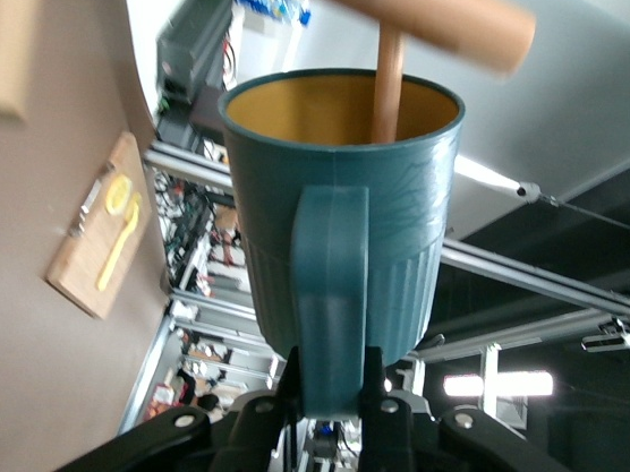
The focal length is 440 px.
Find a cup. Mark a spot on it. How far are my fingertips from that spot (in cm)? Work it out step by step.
Where the fingertips would meet: pixel (336, 371), depth ≈ 16.4 cm
Cup: pixel (341, 212), depth ≈ 10.4 cm
Forward = object depth − fingertip depth = 10.4 − 16.4 = -6.0 cm
Right of the fingertips ≈ 0.5 cm
Down from the fingertips ≈ -6.1 cm
Total distance = √(forward² + right² + down²) = √((-6.0)² + 0.5² + (-6.1)²) = 8.6 cm
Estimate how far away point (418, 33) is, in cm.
14.5
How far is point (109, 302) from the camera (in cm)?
83.9
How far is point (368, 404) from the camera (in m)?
0.120
